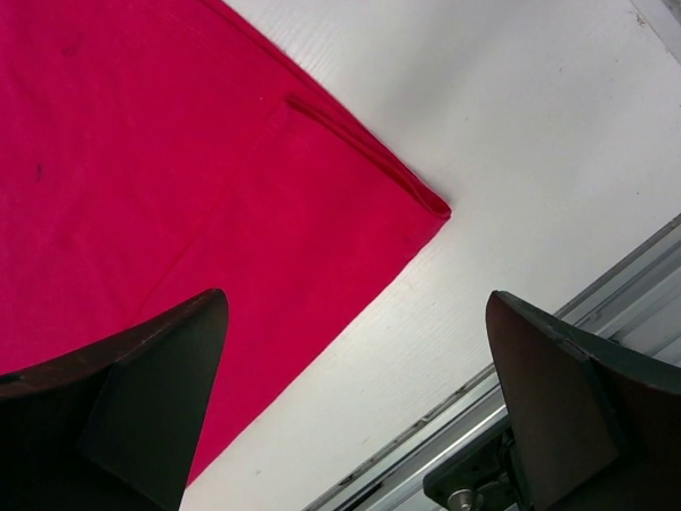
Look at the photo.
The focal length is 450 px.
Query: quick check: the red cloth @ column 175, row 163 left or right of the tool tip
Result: left
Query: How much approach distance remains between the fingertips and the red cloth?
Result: around 12.9 centimeters
